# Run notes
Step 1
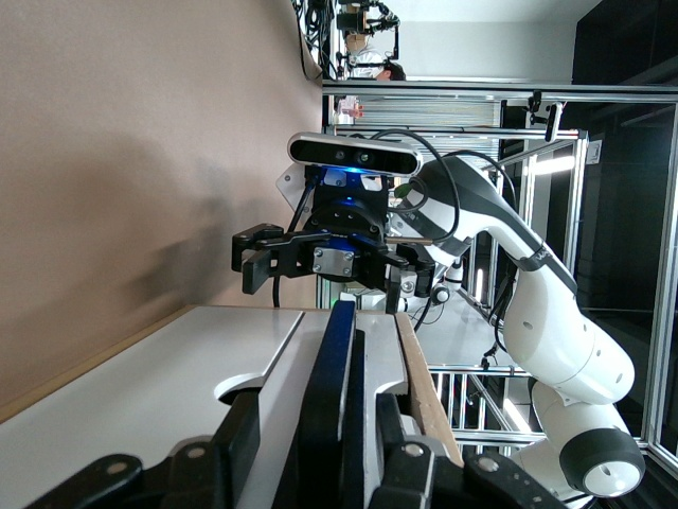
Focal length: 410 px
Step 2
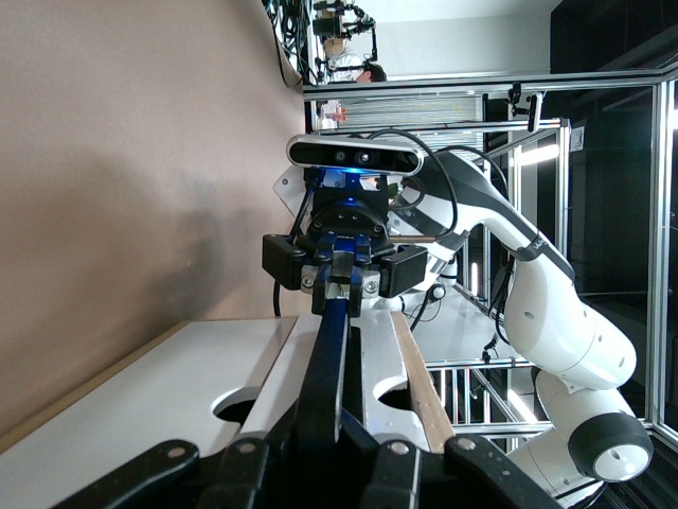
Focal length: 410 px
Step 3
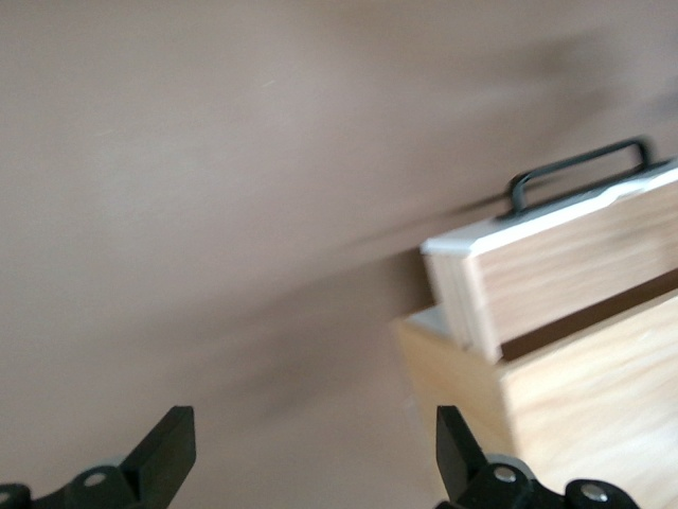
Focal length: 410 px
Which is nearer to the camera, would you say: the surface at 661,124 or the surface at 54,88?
The surface at 54,88
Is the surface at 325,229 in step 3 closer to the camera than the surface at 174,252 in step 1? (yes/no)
No
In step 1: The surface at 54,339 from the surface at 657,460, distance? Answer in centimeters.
Approx. 177.8 cm
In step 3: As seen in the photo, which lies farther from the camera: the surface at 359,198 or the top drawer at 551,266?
The surface at 359,198
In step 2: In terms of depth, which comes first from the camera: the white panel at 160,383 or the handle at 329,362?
The handle
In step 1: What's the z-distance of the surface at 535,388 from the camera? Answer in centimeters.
Approx. 68.7 cm
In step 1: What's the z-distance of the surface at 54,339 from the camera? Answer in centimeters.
Approx. 22.9 cm
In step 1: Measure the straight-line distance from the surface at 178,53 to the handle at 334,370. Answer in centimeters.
Approx. 34.2 cm
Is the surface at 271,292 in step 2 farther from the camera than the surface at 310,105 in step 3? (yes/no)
Yes
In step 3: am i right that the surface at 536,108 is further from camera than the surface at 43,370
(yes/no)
Yes
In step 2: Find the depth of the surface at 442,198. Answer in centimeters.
Approx. 49.8 cm
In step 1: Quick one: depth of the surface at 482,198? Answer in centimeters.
Approx. 52.0 cm
